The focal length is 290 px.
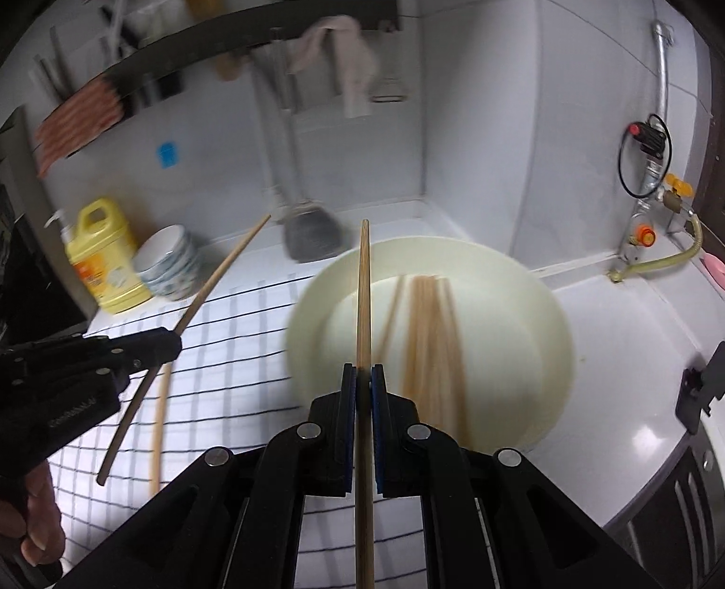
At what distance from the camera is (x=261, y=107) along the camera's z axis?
14.34 inches

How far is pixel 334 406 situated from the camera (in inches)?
3.64

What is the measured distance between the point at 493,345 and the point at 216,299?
1.273ft

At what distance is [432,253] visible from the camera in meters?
0.37

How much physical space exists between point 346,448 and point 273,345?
0.30 m

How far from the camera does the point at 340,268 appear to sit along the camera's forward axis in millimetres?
348

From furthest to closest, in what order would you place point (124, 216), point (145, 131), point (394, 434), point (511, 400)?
point (124, 216) → point (145, 131) → point (511, 400) → point (394, 434)

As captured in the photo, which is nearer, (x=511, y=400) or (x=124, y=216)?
(x=511, y=400)

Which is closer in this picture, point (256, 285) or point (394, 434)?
point (394, 434)

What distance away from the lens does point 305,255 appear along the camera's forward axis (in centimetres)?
46.1

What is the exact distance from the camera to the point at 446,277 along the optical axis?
38.0 centimetres

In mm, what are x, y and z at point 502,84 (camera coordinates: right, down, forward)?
(158, -241, 237)

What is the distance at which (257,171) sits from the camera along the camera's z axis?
0.44 metres

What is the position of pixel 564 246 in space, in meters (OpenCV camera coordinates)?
(0.298, -0.074, 0.351)

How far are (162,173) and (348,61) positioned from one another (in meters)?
0.35

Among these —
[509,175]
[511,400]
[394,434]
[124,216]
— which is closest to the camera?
[394,434]

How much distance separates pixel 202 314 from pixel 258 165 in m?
0.26

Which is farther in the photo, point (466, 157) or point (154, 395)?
point (466, 157)

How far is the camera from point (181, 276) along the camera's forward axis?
1.329 feet

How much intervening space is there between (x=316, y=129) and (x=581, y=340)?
51.2cm

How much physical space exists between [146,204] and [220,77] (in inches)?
10.21

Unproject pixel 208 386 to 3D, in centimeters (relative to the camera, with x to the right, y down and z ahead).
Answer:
(-19.1, 11.2, 31.1)

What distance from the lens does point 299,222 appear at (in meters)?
0.43
